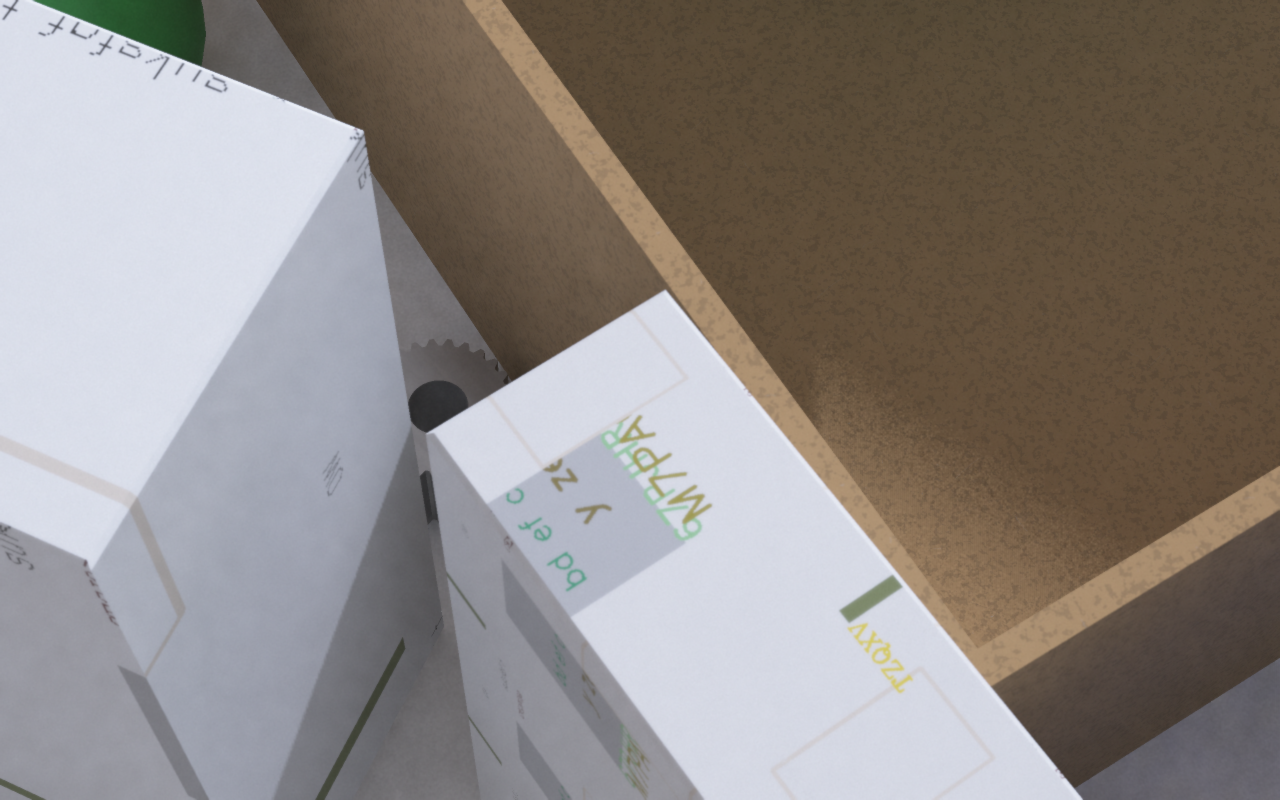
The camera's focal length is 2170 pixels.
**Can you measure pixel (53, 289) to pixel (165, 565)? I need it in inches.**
1.5

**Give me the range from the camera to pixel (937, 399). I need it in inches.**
18.0

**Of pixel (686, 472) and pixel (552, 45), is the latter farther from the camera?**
Yes.

